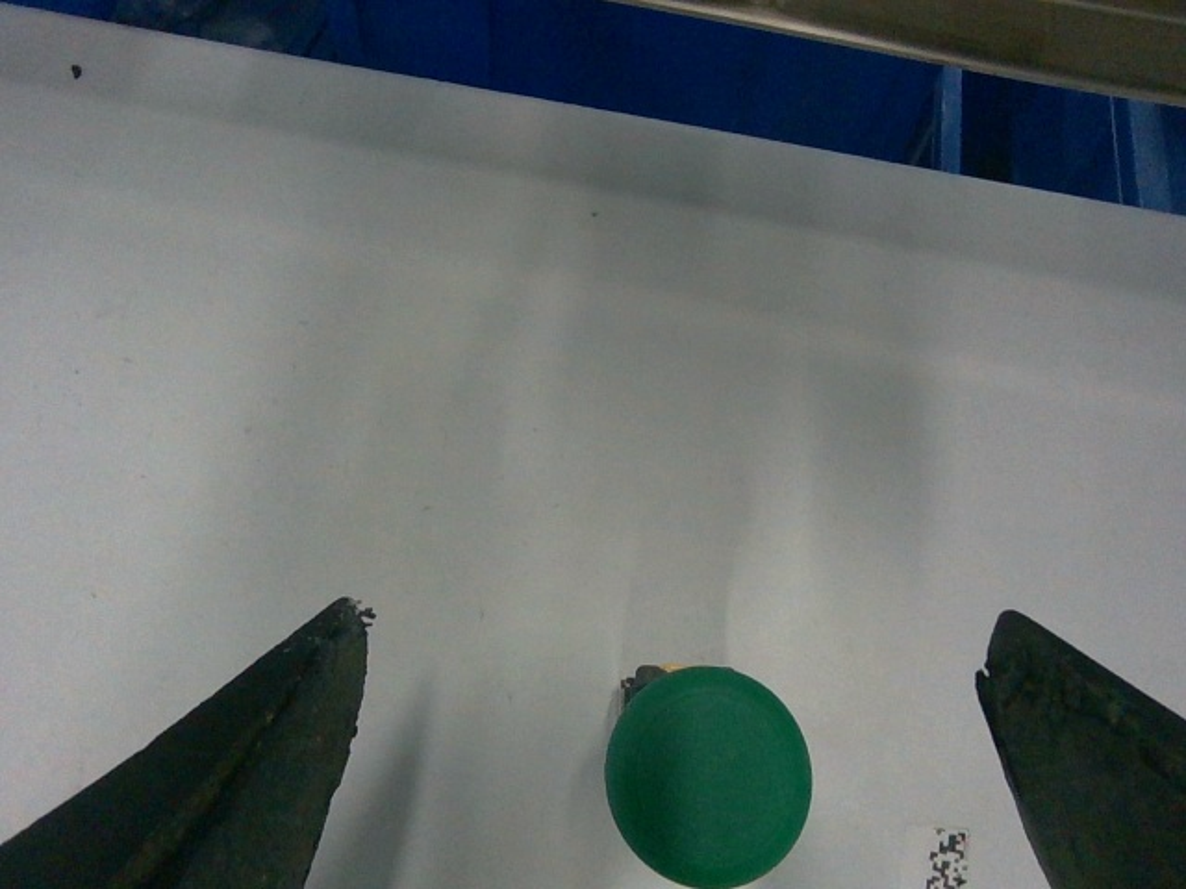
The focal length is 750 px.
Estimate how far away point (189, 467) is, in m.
0.230
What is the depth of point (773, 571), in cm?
22.5
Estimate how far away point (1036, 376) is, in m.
0.254
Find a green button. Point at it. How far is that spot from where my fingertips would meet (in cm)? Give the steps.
Where the fingertips would meet: at (672, 633), depth ≈ 10.1 cm
Green button: at (708, 775), depth ≈ 13.4 cm
Forward = object depth - fingertip depth = 13.4 - 10.1 = 3.3 cm
Right of the fingertips ≈ 1.0 cm
Down from the fingertips ≈ 3.3 cm
Distance = √(forward² + right² + down²) = √(3.3² + 1.0² + 3.3²) = 4.8 cm
